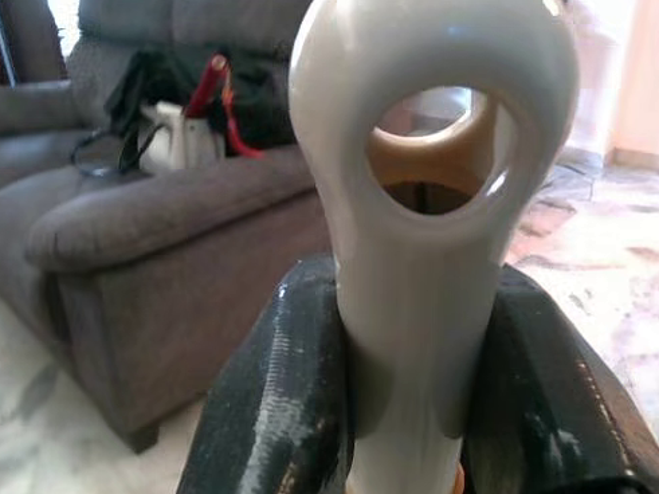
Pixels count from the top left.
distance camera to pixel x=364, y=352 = 7 centimeters
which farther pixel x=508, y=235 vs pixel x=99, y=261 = pixel x=99, y=261
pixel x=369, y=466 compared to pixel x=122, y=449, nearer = pixel x=369, y=466
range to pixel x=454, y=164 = 7 centimeters
